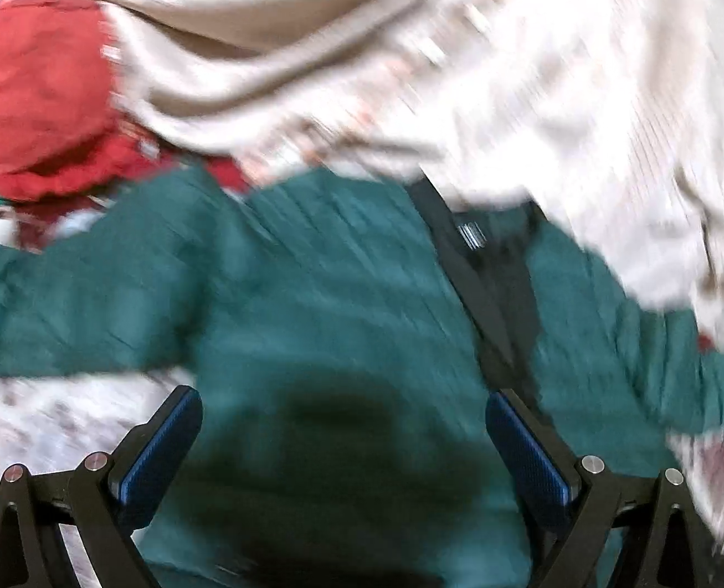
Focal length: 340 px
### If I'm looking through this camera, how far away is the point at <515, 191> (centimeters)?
About 35.9 cm.

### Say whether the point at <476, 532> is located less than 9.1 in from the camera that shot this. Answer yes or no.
Yes.

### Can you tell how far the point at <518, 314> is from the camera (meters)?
Depth: 0.282 m.

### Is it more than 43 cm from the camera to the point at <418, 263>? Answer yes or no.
No.

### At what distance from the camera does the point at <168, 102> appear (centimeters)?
About 29.9 cm from the camera.

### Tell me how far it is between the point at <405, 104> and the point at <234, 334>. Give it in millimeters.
Just about 287 mm.

